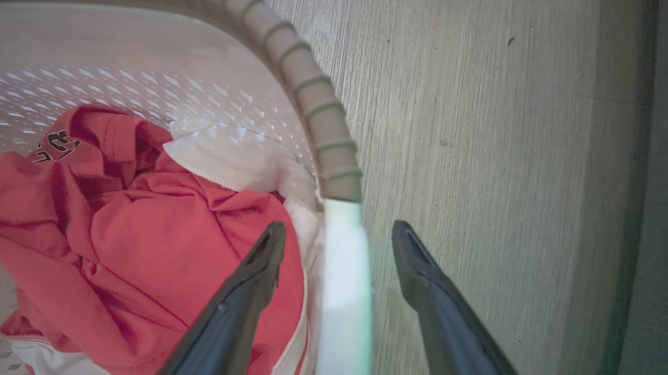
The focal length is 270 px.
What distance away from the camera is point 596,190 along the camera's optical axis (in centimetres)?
19.7

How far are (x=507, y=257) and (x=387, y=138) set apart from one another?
0.13 m

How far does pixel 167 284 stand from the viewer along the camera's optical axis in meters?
0.18

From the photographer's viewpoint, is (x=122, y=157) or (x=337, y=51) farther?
(x=337, y=51)

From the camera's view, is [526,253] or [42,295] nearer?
[42,295]

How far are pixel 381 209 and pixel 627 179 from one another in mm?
190

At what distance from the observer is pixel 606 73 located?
199mm

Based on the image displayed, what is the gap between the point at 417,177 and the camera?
0.699 feet

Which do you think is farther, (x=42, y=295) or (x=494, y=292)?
(x=494, y=292)

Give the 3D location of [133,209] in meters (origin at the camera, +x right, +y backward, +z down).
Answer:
(-0.140, -0.182, 0.015)

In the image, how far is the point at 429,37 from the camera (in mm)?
218

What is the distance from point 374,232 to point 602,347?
0.628 ft

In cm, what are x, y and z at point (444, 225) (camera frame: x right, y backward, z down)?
(8.8, -20.9, 3.0)

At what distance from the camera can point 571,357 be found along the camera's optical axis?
0.19 metres

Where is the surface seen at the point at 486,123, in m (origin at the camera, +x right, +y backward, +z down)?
(0.122, -0.209, -0.051)

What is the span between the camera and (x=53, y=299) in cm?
15.7

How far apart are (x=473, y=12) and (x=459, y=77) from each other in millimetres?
58

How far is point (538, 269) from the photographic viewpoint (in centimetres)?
19.8

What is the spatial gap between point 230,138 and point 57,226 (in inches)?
5.21

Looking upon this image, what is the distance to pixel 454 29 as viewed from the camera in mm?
216

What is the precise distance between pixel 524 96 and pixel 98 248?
0.34 meters
